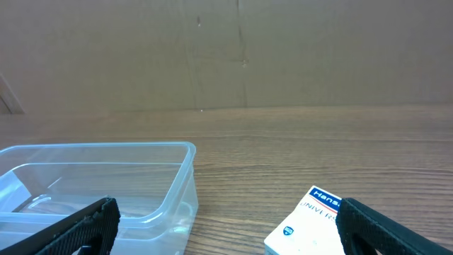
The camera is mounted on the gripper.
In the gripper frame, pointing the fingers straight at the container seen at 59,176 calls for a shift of 27.6 cm to the left and 16.1 cm down.
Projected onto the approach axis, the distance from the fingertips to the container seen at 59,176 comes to 23.5 cm.
